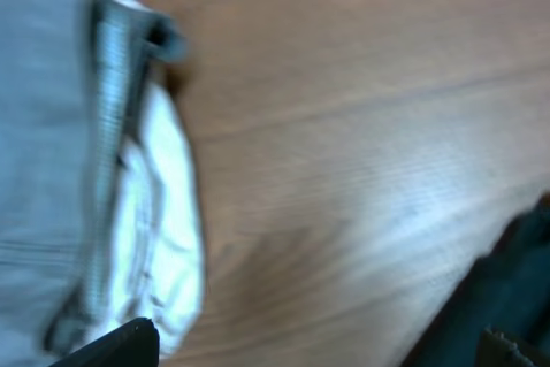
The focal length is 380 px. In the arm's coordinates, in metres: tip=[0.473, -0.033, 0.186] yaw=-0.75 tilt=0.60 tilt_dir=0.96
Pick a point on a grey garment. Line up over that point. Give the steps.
Grey garment: pixel (18, 161)
Spot straight below the gripper: (341, 286)
Error right in the picture ~ -0.184 m
Error up in the picture ~ 0.074 m
Picture right, in the arm's axes = (cos(yaw), sin(yaw)) = (cos(-0.75), sin(-0.75)) = (0.732, -0.682)
Picture up, in the arm's axes = (-sin(yaw), cos(yaw)) = (0.682, 0.732)
Move = error right * picture right + error up * picture up = -0.184 * (0.732, -0.682) + 0.074 * (0.682, 0.732) = (-0.084, 0.180) m
Goal = tip + move = (0.473, -0.033) + (-0.084, 0.180) = (0.389, 0.147) m
Length of the move = sqrt((-0.084)**2 + 0.180**2) = 0.199 m
Lined up before moving (within 0.02 m)? 0.199 >= 0.02, so no
